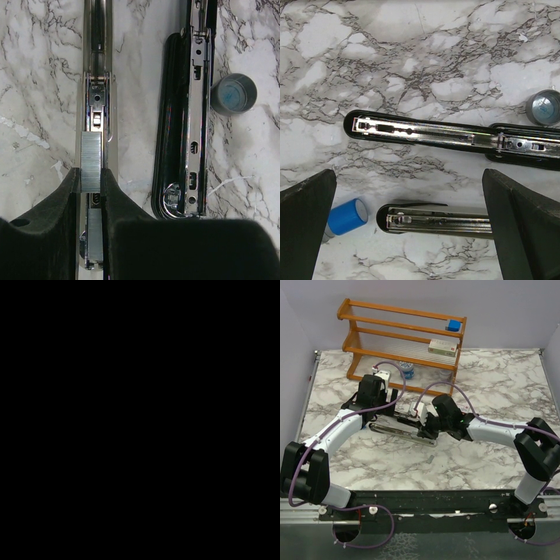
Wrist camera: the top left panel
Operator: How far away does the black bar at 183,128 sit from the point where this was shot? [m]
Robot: 0.191 meters
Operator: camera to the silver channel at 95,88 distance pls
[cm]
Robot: 18.2 centimeters
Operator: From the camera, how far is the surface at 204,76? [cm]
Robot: 19.6 centimeters
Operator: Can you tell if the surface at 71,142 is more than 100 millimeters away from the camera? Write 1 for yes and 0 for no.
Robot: 1
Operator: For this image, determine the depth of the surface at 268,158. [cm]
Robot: 22.8 centimeters
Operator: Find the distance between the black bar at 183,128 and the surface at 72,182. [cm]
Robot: 10.5 centimeters
